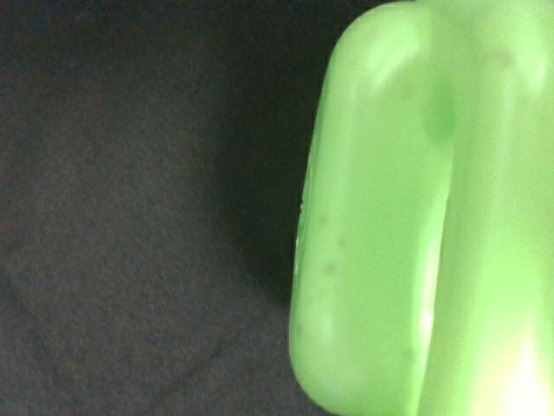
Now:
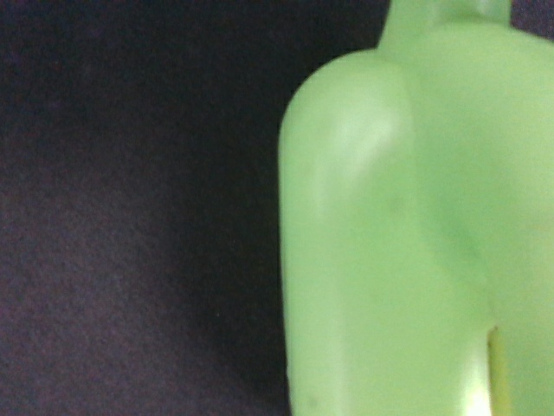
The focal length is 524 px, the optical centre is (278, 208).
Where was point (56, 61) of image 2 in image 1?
out of view
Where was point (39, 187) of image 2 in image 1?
[123, 80]
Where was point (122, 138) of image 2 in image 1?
[197, 54]
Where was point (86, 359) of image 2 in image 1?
[132, 224]
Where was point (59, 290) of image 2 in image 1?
[121, 165]
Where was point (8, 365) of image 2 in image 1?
[67, 216]
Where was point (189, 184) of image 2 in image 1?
[242, 102]
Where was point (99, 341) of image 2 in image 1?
[144, 212]
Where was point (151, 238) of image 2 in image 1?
[202, 139]
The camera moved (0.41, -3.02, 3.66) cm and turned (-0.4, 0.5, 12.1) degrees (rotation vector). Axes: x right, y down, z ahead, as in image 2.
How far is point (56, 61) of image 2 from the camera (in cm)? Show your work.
Match in image 1: out of view, so can't triangulate
Estimated depth ≈ 16.3 cm
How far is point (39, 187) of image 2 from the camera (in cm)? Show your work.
Match in image 1: (123, 80)
Lens distortion: small
Without the rotation = (123, 80) rotated by (0.4, -0.5, -12.1) degrees = (94, 112)
Disparity in y = 112 - 187 = -75 px
Pixels from centre = 112 - 208 = -96 px
Depth = (focal length × move down - pixels from centre × move ahead) / disparity = (524 × (-3.02) - (-96) × 3.66) / (-75) = (-1582.48 - (-351.36)) / (-75) = -1231.12 / (-75) = 16.4 cm
